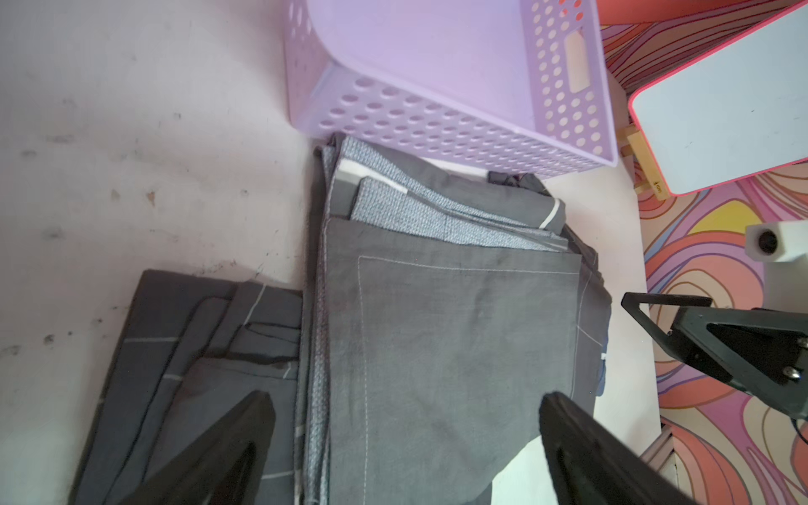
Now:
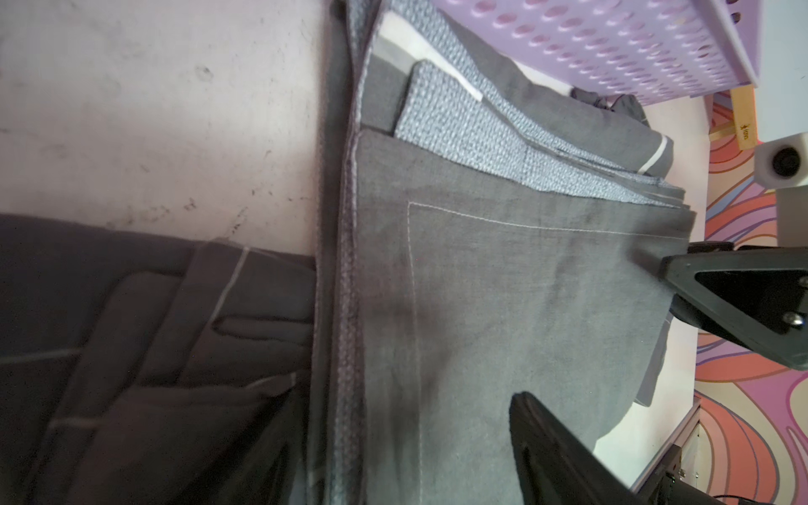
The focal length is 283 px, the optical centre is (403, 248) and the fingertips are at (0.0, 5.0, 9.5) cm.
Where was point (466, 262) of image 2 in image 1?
[401, 292]
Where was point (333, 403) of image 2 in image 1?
[312, 378]
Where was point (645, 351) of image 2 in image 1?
[561, 361]
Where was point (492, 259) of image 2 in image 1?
[422, 291]
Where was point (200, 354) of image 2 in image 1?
[238, 343]
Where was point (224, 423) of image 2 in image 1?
[250, 381]
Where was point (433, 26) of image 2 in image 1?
[371, 158]
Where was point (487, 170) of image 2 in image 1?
[416, 233]
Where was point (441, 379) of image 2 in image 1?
[382, 366]
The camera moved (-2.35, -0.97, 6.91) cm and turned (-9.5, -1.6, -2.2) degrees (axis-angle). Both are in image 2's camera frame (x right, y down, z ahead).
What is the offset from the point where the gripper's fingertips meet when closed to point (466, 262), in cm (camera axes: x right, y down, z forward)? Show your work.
In image 1: (401, 292)
Lens distortion: small
Corrected for the turn = (401, 292) rotated by (9.5, 1.6, 2.2) degrees = (408, 245)
Parallax in x = 408 - 466 = -58 px
Pixels from centre = 408 - 403 = 5 px
Depth = (focal length × move right - pixels from centre × move ahead) / parallax = (283 × (-2.35) - 5 × 6.91) / (-58) = (-665.05 - 34.55) / (-58) = -699.6 / (-58) = 12.1 cm
Right of the camera = (x - centre x) × depth / focal length = (466 - 403) × 12.1 / 283 = 2.7 cm
Down from the camera = (y - centre y) × depth / focal length = (262 - 248) × 12.1 / 283 = 0.6 cm
From the fingertips = (right, down, depth) - fingertips = (2.7, 0.6, 12.1) - (0.0, 5.0, 9.5) = (2.7, -4.4, 2.6) cm
Is that point where the fingertips would close? no
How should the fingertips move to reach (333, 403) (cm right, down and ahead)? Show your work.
In image 1: (312, 378)
Lens distortion: small
Corrected for the turn = (312, 378) rotated by (9.5, 1.6, 2.2) degrees = (322, 321)
Parallax in y = 321 - 403 = -82 px
Pixels from centre = 321 - 248 = 73 px
Depth = (focal length × move down - pixels from centre × move ahead) / parallax = (283 × (-0.97) - 73 × 6.91) / (-82) = (-274.51 - 504.43) / (-82) = -778.94 / (-82) = 9.5 cm
Right of the camera ≈ -2.4 cm
Down from the camera ≈ 4.9 cm
From the fingertips = (right, down, depth) - fingertips = (-2.4, 4.9, 9.5) - (0.0, 5.0, 9.5) = (-2.4, -0.1, 0.0) cm
Is that point where the fingertips would close? maybe
